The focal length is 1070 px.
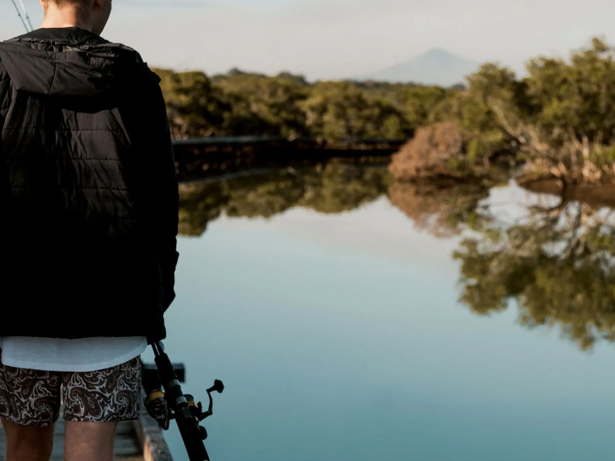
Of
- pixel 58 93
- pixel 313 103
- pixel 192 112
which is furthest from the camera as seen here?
pixel 313 103

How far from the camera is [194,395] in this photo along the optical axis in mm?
9774

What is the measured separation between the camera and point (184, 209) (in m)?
30.5

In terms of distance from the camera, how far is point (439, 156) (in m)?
41.4

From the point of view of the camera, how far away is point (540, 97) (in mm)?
34392

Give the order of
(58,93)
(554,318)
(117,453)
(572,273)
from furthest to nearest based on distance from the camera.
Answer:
(572,273), (554,318), (117,453), (58,93)

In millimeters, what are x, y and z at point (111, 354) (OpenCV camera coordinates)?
(-413, 261, 2286)

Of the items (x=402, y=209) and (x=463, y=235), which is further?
(x=402, y=209)

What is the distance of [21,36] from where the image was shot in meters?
2.31

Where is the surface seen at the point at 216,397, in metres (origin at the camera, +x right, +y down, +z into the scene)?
(-0.84, 1.55, 10.00)

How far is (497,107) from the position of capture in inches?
1374

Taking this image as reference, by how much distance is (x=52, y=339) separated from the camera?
2279mm

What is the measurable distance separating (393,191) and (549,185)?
549 centimetres

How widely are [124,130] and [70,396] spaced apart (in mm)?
568

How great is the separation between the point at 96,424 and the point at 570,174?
3477 centimetres

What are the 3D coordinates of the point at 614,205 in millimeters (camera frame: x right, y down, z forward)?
(9077, -749, 31219)

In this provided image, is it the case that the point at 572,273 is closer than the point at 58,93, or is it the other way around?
the point at 58,93

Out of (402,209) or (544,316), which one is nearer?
(544,316)

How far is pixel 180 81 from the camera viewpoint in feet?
219

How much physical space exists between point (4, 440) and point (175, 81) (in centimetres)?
6287

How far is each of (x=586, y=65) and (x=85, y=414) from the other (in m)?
32.7

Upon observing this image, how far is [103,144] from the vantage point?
2244mm

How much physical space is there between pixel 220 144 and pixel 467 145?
2051cm
